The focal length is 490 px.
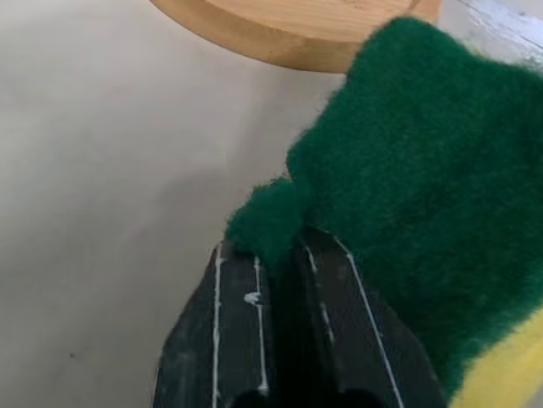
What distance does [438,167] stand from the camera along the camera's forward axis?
3.70 inches

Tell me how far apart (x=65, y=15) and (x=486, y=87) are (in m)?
0.127

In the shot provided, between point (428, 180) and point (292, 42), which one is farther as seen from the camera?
point (292, 42)

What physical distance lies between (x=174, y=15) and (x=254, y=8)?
28 mm

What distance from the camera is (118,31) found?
0.510ft

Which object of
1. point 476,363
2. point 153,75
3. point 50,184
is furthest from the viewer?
point 153,75

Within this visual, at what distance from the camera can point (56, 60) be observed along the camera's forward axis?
13.8 cm

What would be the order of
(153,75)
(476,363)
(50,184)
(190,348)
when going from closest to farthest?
(190,348) → (476,363) → (50,184) → (153,75)

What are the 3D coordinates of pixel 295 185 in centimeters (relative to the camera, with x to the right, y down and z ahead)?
(0.4, -0.4, 9.8)

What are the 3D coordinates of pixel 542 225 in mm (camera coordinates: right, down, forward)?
(44, 3, 86)

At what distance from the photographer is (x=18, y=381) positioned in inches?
3.48

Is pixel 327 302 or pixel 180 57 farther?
pixel 180 57

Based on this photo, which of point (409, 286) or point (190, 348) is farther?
point (409, 286)

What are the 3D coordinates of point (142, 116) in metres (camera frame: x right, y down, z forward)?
(-0.037, -0.025, 0.136)

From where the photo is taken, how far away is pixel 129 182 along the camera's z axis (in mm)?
121

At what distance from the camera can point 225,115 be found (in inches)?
5.81

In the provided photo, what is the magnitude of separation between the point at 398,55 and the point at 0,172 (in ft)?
0.307

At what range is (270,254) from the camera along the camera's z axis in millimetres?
84

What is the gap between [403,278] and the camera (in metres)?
0.093

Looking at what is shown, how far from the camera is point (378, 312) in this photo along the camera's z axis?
0.236 feet

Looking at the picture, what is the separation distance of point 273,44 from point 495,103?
9.1 centimetres
